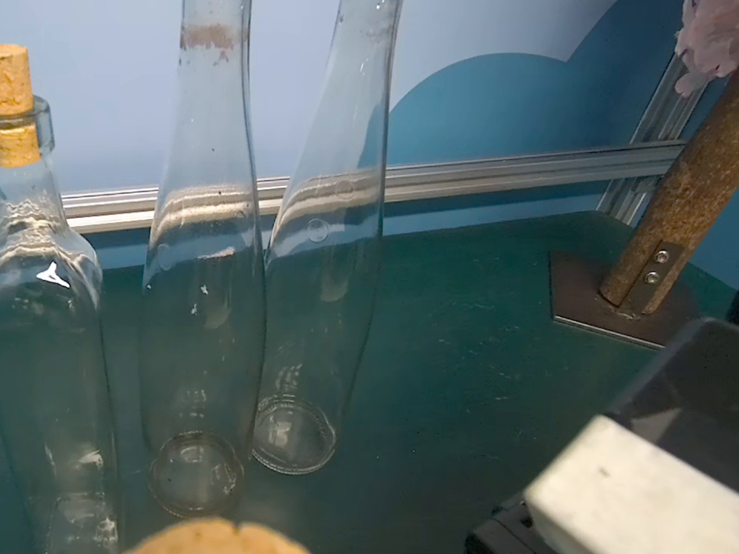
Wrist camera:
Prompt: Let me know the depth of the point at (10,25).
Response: 383 mm

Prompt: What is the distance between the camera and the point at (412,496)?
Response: 394 mm

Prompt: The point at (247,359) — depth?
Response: 272 mm

